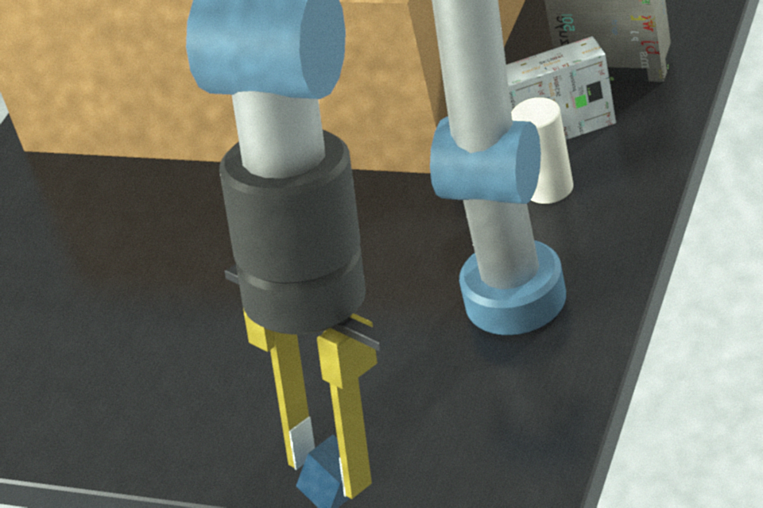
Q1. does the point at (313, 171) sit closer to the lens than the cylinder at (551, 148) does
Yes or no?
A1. yes

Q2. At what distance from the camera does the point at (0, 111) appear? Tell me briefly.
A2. That's 332 cm.

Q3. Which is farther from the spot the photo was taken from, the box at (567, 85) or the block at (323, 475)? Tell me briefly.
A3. That would be the box.

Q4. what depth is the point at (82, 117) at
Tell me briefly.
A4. Roughly 170 cm.

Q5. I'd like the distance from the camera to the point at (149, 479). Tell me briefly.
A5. I'd say 142 cm.

